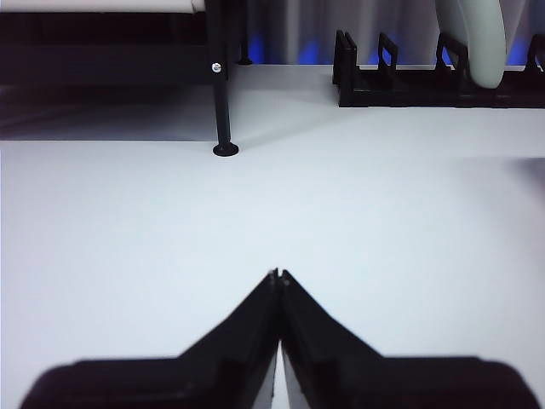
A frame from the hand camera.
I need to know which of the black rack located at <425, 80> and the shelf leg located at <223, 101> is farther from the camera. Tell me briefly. I think the black rack.
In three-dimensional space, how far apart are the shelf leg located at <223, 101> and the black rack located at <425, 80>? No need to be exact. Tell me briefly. Roughly 0.34 metres.
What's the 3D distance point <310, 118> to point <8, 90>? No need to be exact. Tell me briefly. That's roughly 0.48 metres.
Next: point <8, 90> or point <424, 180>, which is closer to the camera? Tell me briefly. point <424, 180>
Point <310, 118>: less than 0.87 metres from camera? yes
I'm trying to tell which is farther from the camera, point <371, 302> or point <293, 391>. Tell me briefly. point <371, 302>
